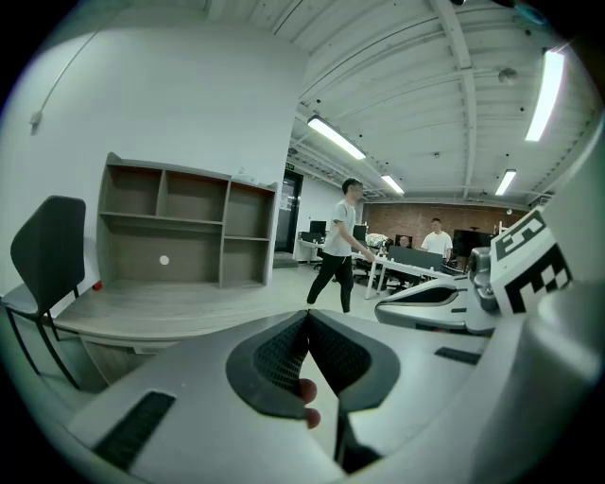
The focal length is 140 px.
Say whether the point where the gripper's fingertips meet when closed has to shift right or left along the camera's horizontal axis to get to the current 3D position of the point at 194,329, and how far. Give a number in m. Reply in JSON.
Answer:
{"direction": "left", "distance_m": 0.361}

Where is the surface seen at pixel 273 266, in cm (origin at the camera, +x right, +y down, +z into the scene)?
(-77.0, 64.2, 356.7)

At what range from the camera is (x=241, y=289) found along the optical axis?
0.708m

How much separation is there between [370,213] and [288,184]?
11.231ft

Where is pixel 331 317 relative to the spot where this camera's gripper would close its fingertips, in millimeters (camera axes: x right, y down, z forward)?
(11, 0, -18)

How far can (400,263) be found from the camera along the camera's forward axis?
196.0 centimetres

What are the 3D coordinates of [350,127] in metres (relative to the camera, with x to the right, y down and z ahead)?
(0.779, -1.920, 1.970)

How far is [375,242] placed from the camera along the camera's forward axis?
330.0cm

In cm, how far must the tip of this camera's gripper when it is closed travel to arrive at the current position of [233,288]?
72.8

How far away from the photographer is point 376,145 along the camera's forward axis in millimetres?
2282

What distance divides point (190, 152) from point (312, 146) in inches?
105.45

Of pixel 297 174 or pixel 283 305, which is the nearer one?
pixel 283 305

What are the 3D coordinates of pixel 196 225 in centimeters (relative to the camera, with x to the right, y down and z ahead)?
(-56.4, -8.2, 64.4)

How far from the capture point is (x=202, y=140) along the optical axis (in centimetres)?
57.7

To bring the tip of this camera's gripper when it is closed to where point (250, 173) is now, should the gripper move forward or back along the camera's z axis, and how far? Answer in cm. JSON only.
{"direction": "forward", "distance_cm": 59.5}

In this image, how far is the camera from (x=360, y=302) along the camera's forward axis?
218.6cm

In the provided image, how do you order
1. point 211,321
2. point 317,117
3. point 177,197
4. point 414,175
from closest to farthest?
point 211,321, point 177,197, point 317,117, point 414,175

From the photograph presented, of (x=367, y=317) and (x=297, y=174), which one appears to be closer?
(x=367, y=317)

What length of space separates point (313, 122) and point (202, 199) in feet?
5.452

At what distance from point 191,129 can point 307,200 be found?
377.3cm

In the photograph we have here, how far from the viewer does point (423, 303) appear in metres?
0.112

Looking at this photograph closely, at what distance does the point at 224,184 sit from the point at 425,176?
14.241ft

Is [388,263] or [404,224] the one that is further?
[404,224]

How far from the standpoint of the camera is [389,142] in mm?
2086

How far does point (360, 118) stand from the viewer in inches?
67.14

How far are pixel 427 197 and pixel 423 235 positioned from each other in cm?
130.5

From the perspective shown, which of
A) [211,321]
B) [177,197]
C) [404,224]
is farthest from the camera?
[404,224]
